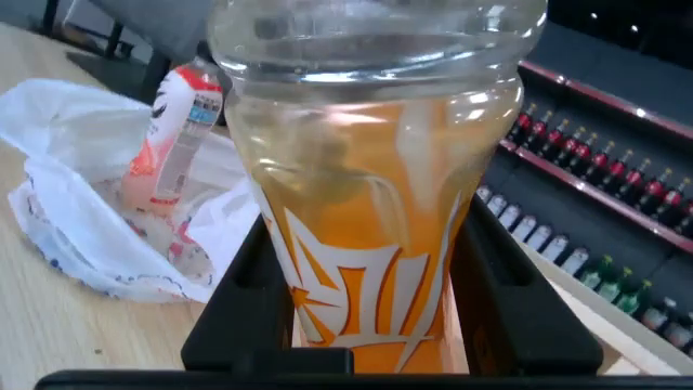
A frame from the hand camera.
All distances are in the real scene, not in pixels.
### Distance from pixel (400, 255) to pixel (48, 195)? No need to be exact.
Straight line: 37 centimetres.

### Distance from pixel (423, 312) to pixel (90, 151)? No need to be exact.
Straight line: 50 centimetres.

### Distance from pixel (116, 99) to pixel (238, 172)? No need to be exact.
Straight line: 18 centimetres.

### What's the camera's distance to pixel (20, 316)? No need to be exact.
It's 25 centimetres away.

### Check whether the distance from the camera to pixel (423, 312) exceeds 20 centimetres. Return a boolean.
False

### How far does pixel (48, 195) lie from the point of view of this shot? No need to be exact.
32 centimetres.

